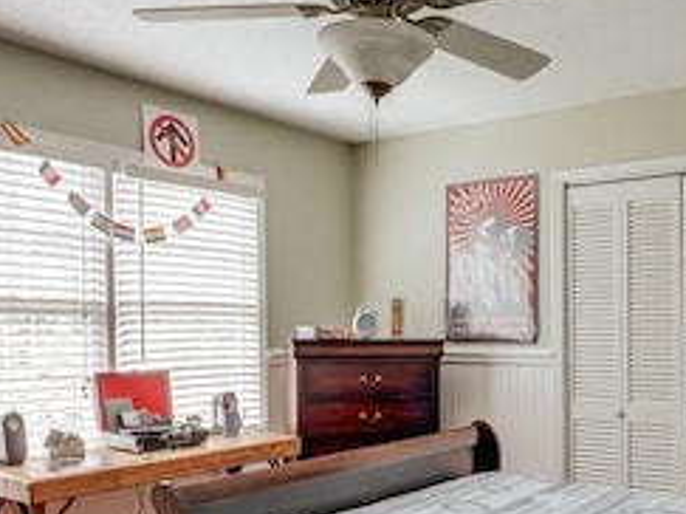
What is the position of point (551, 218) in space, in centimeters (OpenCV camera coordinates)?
(115, -19, 433)

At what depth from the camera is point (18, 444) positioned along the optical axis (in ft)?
10.7

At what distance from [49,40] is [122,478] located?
5.91 feet

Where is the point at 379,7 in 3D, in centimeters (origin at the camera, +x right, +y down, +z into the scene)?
(12, -66, 232)

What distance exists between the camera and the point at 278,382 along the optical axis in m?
4.63

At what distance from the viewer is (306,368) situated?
4129mm

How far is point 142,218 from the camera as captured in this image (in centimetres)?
405

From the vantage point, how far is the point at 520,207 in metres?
4.46

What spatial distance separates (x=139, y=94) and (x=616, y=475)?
9.93ft

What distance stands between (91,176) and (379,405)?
1755 mm

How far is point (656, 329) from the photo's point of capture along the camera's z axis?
391 cm

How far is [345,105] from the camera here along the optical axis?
4433 mm

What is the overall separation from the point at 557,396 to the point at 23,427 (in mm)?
2578

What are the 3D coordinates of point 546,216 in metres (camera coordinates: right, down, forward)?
(1.13, -0.21, 4.35)

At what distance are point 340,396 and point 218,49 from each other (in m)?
1.72

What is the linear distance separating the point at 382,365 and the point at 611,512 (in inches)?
78.5

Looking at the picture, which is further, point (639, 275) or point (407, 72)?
point (639, 275)

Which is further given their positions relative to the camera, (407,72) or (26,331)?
(26,331)

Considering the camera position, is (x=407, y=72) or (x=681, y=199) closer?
(x=407, y=72)

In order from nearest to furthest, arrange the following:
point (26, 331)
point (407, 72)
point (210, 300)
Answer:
point (407, 72) < point (26, 331) < point (210, 300)

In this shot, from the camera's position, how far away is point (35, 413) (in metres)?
3.56

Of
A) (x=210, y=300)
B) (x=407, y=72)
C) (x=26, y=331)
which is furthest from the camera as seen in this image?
(x=210, y=300)

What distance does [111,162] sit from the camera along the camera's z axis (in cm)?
394
